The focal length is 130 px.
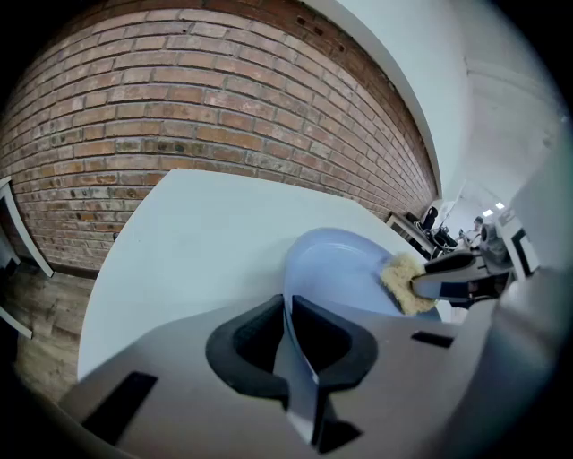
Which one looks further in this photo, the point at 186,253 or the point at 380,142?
the point at 380,142

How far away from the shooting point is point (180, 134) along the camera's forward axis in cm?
32.6

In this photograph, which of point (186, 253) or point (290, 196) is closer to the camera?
point (186, 253)

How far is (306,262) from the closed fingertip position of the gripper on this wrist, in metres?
0.053

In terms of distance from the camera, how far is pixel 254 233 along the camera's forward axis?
201 millimetres

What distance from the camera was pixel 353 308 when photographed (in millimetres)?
140

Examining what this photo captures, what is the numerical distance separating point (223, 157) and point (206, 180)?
0.205 metres

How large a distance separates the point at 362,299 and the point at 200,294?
7.18 inches

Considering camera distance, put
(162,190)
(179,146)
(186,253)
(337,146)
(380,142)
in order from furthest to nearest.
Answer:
(380,142) > (337,146) > (179,146) > (162,190) > (186,253)

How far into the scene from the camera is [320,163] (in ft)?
1.959

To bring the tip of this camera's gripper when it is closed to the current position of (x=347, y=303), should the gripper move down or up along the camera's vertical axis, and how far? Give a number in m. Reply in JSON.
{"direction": "down", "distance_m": 0.034}

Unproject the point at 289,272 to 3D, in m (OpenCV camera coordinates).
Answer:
(0.004, 0.044, 0.139)

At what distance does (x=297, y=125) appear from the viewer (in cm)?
45.2

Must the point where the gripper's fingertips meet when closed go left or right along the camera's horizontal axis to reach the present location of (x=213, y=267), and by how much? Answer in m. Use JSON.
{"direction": "left", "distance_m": 0.084}

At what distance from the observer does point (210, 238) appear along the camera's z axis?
16.0 centimetres

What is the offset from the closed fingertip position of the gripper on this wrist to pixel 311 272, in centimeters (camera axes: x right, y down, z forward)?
(2.1, -0.4, 4.2)

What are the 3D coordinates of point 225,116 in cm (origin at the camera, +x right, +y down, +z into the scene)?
(-20.2, -37.6, 35.1)

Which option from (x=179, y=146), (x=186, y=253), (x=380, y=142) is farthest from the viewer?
(x=380, y=142)

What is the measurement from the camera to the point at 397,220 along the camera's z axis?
4.054ft

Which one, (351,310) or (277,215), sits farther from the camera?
(277,215)

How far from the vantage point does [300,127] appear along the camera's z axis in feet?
1.514

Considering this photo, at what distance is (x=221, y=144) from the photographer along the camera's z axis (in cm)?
40.3

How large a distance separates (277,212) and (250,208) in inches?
2.23

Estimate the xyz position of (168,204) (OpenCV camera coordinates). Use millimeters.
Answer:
(-189, -41, 177)

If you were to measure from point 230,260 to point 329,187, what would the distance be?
27.47 inches

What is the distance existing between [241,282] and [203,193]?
0.206 m

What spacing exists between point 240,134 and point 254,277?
0.487 metres
